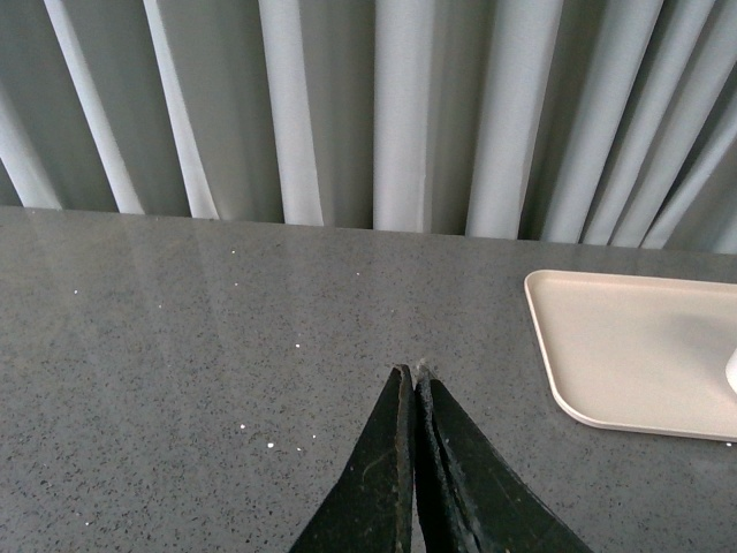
Range to point x=50, y=168? Answer in a sentence.
Point x=50, y=168 sits 66.4 cm from the camera.
Range to point x=693, y=401? Answer in a sentence.
Point x=693, y=401 sits 38.8 cm from the camera.
Range to point x=589, y=209? Answer in a sentence.
Point x=589, y=209 sits 59.7 cm from the camera.
Range to point x=16, y=145? Answer in a sentence.
Point x=16, y=145 sits 63.2 cm from the camera.
Range to point x=35, y=163? Answer in a sentence.
Point x=35, y=163 sits 64.9 cm from the camera.
Range to point x=700, y=203? Answer in a sentence.
Point x=700, y=203 sits 58.1 cm from the camera.
Work out how far point x=45, y=451 is from the camera's viewpoint. Answer in a sentence.
Point x=45, y=451 is at a depth of 34.1 cm.
